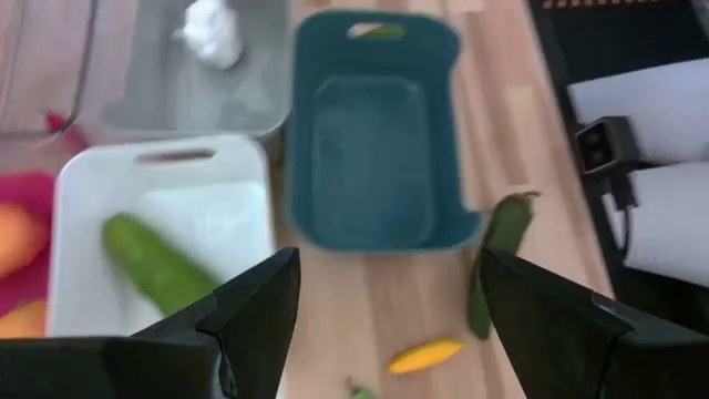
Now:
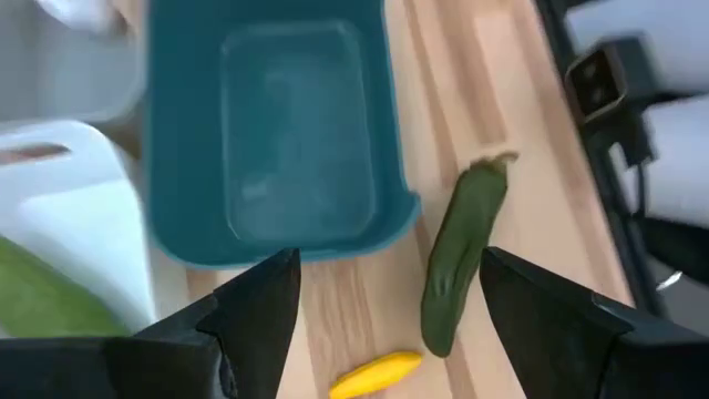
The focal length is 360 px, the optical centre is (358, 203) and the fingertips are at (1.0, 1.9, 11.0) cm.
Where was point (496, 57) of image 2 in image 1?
[521, 118]
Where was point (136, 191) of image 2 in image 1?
[269, 194]
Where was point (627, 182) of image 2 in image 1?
[616, 222]
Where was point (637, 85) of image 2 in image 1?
[627, 152]
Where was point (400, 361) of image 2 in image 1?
[446, 346]
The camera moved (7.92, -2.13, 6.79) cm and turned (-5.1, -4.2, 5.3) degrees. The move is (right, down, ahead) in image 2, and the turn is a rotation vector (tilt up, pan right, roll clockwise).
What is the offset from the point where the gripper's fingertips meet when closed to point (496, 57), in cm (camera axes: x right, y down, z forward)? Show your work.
Match in image 1: (521, 118)
Lens distortion: small
Corrected for the turn = (521, 118) rotated by (5.1, 4.2, -5.3) degrees = (548, 62)
Disparity in x = 548 - 496 = 52 px
Pixels from centre = 548 - 358 = 190 px
Depth = (focal length × move right - pixels from centre × move ahead) / disparity = (360 × 7.92 - 190 × 6.79) / 52 = (2851.2 - 1290.1) / 52 = 1561.1 / 52 = 30.0 cm
Right of the camera ≈ 11.7 cm
Down from the camera ≈ -12.3 cm
From the fingertips = (right, down, depth) - fingertips = (11.7, -12.3, 30.0) - (1.0, 1.9, 11.0) = (10.7, -14.2, 19.0) cm
Between the fingers? no
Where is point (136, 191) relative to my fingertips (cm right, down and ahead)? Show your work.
Match in image 1: (269, 194)
Lens distortion: small
Corrected for the turn = (269, 194) rotated by (5.1, 4.2, -5.3) degrees = (294, 169)
Disparity in x = 294 - 136 = 158 px
Pixels from centre = 294 - 358 = -64 px
Depth = (focal length × move right - pixels from centre × move ahead) / disparity = (360 × 7.92 - (-64) × 6.79) / 158 = (2851.2 - (-434.56)) / 158 = 3285.76 / 158 = 20.8 cm
Right of the camera = (x - centre x) × depth / focal length = (136 - 358) × 20.8 / 360 = -12.8 cm
Down from the camera = (y - centre y) × depth / focal length = (191 - 203) × 20.8 / 360 = -0.7 cm
From the fingertips = (right, down, depth) - fingertips = (-12.8, -0.7, 20.8) - (1.0, 1.9, 11.0) = (-13.8, -2.6, 9.8) cm
Between the fingers? no
